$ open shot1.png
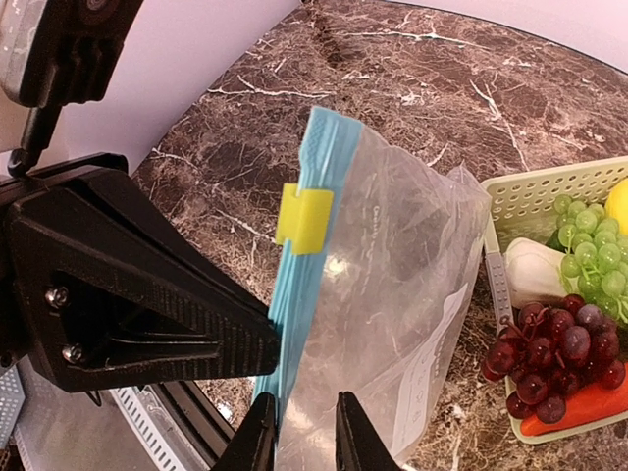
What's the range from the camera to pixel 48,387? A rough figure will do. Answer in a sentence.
Pixel 48,387 appears at a camera distance of 452 millimetres.
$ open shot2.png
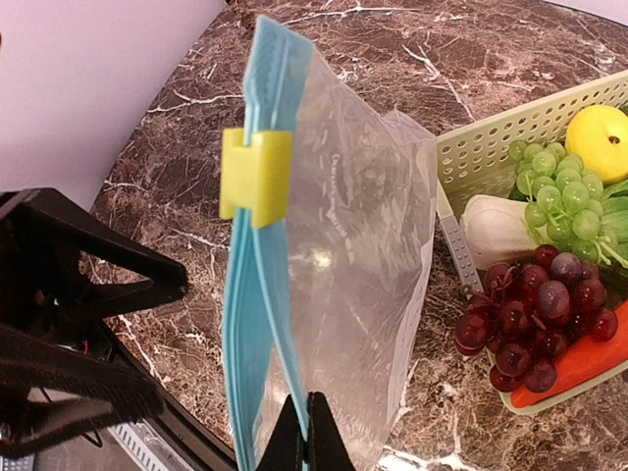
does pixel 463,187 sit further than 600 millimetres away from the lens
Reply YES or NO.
NO
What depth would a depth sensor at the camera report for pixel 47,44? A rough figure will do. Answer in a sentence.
The scene depth at pixel 47,44 is 405 millimetres.
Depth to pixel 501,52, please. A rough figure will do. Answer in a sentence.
In camera coordinates, pixel 501,52 has a depth of 328 millimetres.
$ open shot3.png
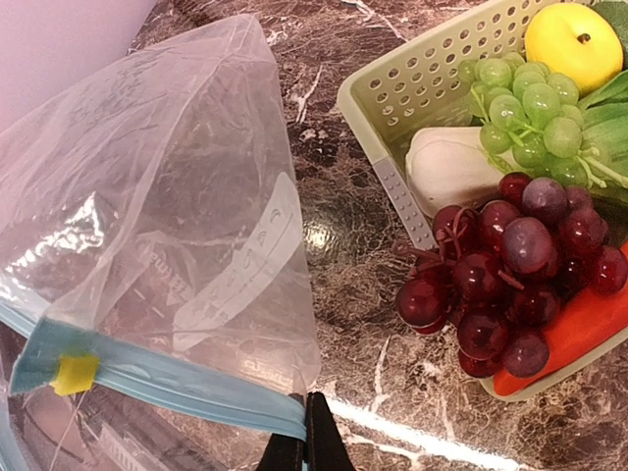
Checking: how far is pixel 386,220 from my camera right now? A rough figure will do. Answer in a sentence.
The estimated depth of pixel 386,220 from the camera is 255 millimetres.
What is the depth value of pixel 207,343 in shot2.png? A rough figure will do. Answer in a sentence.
Looking through the camera, pixel 207,343 in shot2.png is about 357 millimetres away.
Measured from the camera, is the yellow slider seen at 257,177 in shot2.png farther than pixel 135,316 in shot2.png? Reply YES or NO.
NO
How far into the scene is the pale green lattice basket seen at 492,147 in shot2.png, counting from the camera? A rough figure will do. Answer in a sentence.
Relative to the camera, the pale green lattice basket seen at 492,147 in shot2.png sits at a depth of 254 millimetres.
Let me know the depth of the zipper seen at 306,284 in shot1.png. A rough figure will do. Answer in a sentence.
The range from the camera to the zipper seen at 306,284 in shot1.png is 79 millimetres.
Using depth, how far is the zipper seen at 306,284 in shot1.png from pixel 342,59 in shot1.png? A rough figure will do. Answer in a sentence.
The zipper seen at 306,284 in shot1.png and pixel 342,59 in shot1.png sit about 527 millimetres from each other.
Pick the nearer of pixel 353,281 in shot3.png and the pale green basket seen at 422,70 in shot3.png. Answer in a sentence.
Comparing pixel 353,281 in shot3.png with the pale green basket seen at 422,70 in shot3.png, the nearer to the camera is the pale green basket seen at 422,70 in shot3.png.
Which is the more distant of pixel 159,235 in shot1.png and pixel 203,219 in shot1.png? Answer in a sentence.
Ranking pixel 159,235 in shot1.png and pixel 203,219 in shot1.png by depth, the farther comes out as pixel 203,219 in shot1.png.
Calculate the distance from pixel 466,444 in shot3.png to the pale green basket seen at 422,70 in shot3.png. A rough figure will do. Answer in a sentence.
The actual distance between pixel 466,444 in shot3.png and the pale green basket seen at 422,70 in shot3.png is close to 267 millimetres.
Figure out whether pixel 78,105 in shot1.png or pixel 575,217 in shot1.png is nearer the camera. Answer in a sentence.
Of pixel 575,217 in shot1.png and pixel 78,105 in shot1.png, the shallower in depth is pixel 575,217 in shot1.png.
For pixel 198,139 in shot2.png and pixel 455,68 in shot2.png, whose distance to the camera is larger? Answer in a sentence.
Between pixel 198,139 in shot2.png and pixel 455,68 in shot2.png, the more distant from the lens is pixel 198,139 in shot2.png.
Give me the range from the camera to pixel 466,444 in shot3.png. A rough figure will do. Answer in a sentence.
Pixel 466,444 in shot3.png lies at roughly 191 millimetres from the camera.
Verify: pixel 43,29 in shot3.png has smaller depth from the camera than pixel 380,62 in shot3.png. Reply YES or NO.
NO
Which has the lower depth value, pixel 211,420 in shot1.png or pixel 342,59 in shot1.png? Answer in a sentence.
Out of pixel 211,420 in shot1.png and pixel 342,59 in shot1.png, closest to the camera is pixel 211,420 in shot1.png.
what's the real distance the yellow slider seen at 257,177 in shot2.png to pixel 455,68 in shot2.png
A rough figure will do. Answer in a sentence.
In the real scene, the yellow slider seen at 257,177 in shot2.png and pixel 455,68 in shot2.png are separated by 403 millimetres, point to point.
